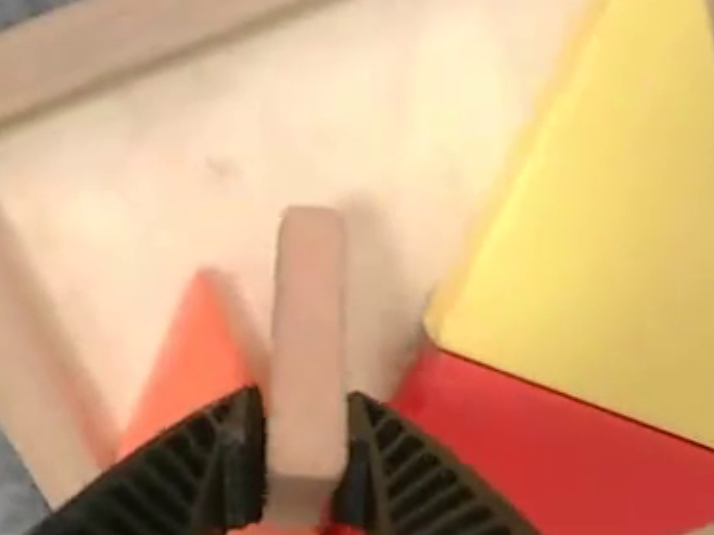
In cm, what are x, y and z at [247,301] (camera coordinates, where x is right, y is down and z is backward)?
(-1.7, 0.5, -13.2)

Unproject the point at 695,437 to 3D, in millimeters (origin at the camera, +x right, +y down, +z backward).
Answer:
(55, 28, -146)

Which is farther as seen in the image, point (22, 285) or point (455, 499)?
point (22, 285)

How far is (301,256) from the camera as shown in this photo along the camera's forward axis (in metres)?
0.120

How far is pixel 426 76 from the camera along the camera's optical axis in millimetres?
126

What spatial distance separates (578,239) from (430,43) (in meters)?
0.037

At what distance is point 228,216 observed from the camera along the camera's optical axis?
128mm

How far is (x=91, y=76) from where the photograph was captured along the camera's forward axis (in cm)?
11.4

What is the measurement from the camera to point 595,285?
13.5cm

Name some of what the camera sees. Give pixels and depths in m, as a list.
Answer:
- yellow triangle (628, 243): 0.134 m

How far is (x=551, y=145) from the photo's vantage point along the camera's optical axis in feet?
0.418

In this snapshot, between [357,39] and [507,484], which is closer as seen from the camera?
[357,39]

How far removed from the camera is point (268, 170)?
12.7cm

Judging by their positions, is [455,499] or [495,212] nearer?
[455,499]

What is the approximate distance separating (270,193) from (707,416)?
79 mm

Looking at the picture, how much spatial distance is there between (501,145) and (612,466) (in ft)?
0.184

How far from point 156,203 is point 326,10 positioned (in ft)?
0.119

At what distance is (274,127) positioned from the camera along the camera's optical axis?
125 millimetres
